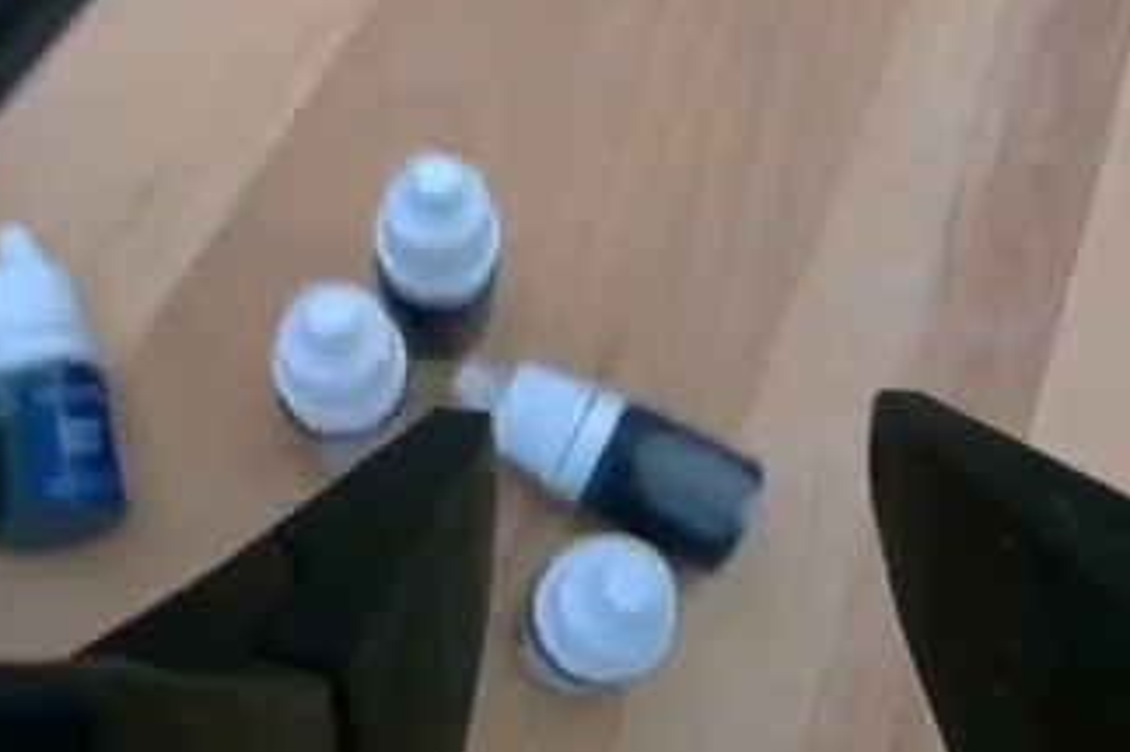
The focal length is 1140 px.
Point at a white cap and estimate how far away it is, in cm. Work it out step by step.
Position in the image: (337, 358)
Endpoints: (274, 360), (407, 360)
Size in the image = 407 − 274 = 133 px
True size ≈ 1.7 cm
Depth = focal length × true size ÷ size in the image = 1140 × 1.7 ÷ 133 = 14.6 cm
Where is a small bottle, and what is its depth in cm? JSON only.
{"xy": [40, 410], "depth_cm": 15.6}
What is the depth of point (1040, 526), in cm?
7.6
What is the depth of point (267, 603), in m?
0.065
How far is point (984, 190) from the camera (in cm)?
21.6
